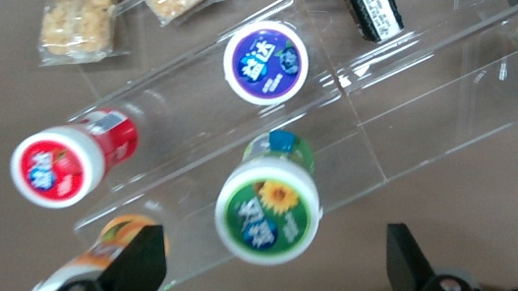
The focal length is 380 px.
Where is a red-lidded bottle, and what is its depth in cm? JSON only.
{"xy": [69, 161], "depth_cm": 25.8}
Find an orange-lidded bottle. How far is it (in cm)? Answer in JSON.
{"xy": [92, 256], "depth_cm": 23.1}
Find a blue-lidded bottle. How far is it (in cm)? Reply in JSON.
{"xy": [266, 62], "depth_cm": 24.4}
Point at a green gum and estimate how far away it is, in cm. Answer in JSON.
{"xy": [267, 205], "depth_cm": 19.5}
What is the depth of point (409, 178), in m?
0.436
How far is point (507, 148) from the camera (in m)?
0.428
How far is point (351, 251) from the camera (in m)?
0.452
